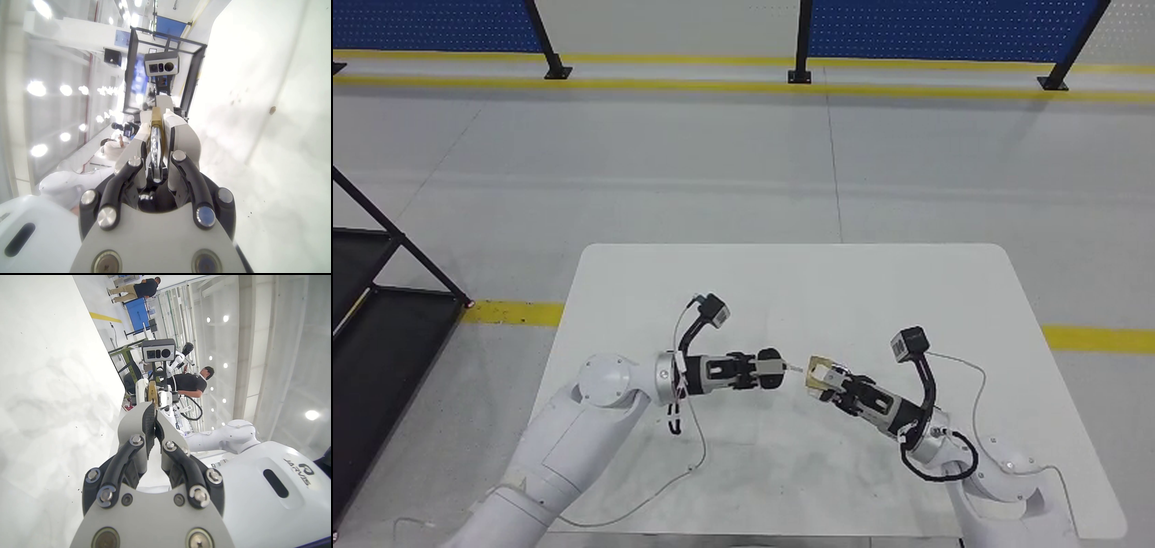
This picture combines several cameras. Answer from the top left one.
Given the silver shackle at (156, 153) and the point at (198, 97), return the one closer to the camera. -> silver shackle at (156, 153)
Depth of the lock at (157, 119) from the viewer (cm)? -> 11.9
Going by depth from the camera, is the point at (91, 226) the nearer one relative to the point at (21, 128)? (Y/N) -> Y
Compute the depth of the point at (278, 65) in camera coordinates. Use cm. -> 20.9
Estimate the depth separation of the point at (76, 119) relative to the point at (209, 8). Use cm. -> 269.3
